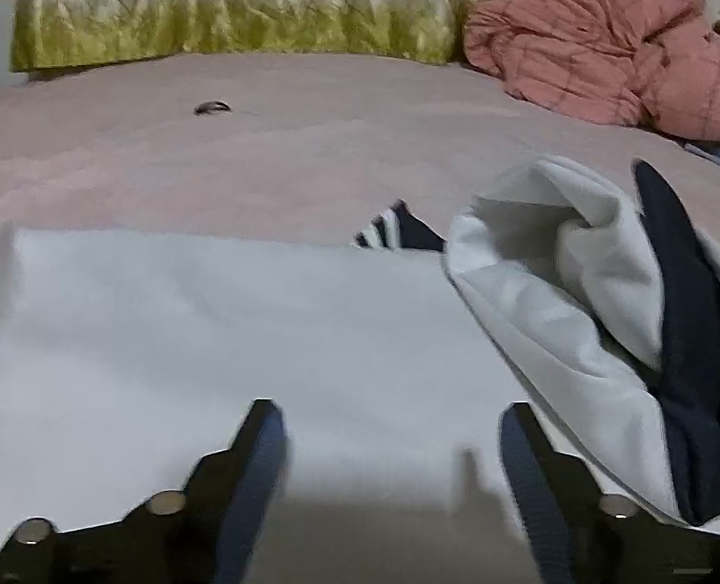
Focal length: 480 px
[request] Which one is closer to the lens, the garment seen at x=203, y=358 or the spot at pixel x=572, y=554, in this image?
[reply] The spot at pixel x=572, y=554
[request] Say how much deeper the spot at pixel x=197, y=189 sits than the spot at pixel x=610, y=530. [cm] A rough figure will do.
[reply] ~32 cm
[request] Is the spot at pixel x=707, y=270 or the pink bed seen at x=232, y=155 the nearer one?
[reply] The spot at pixel x=707, y=270
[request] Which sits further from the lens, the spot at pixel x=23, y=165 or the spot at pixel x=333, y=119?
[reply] The spot at pixel x=333, y=119
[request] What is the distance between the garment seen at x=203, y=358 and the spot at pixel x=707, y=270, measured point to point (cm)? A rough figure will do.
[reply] ~23 cm
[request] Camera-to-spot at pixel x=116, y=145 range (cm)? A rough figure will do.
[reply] ~48 cm
